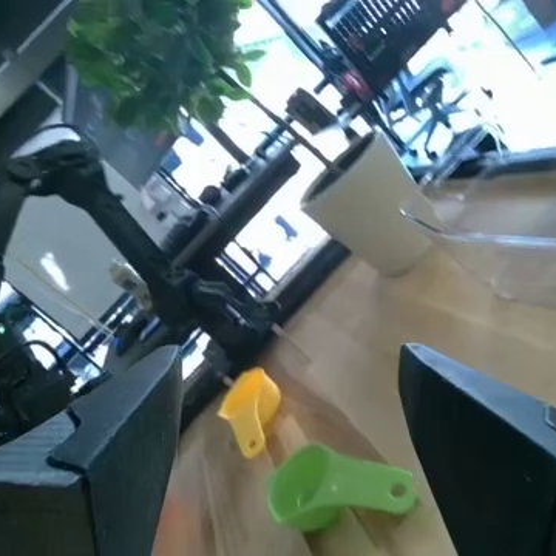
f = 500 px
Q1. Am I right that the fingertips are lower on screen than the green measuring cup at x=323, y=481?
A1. Nope.

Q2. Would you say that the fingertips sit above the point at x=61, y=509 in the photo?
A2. Yep.

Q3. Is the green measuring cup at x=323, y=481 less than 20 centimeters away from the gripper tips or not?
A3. Nope.

